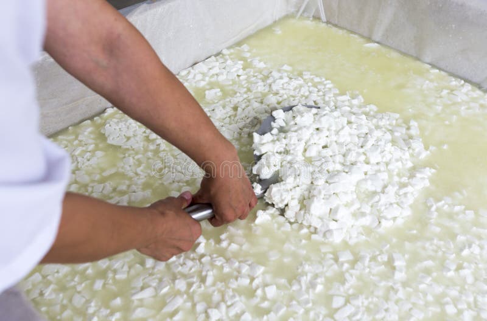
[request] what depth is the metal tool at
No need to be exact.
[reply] 1.3m.
